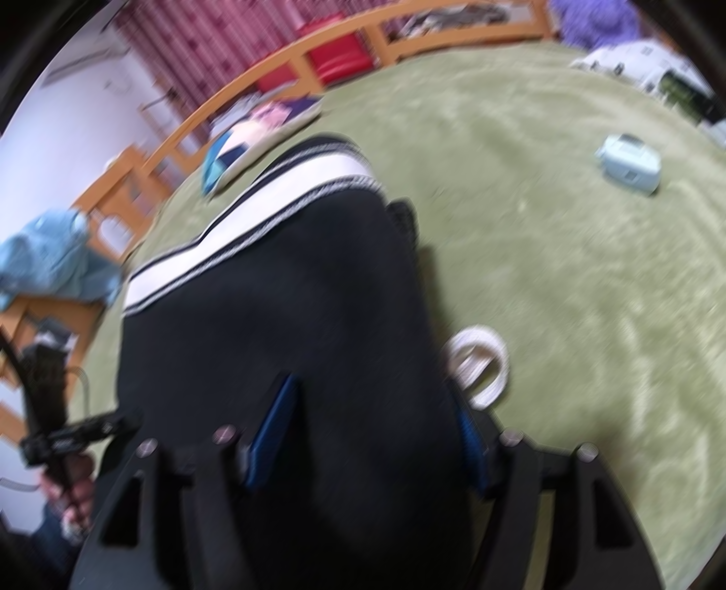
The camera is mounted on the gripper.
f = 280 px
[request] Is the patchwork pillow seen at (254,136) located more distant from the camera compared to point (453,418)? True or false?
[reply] True.
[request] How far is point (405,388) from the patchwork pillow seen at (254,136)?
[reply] 670 millimetres.
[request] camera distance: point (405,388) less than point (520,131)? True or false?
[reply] True.
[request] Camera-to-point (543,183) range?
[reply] 177 millimetres.
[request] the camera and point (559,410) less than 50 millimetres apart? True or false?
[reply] False.
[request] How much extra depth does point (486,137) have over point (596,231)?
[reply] 110 millimetres.
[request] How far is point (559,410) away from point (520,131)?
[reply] 286 millimetres.
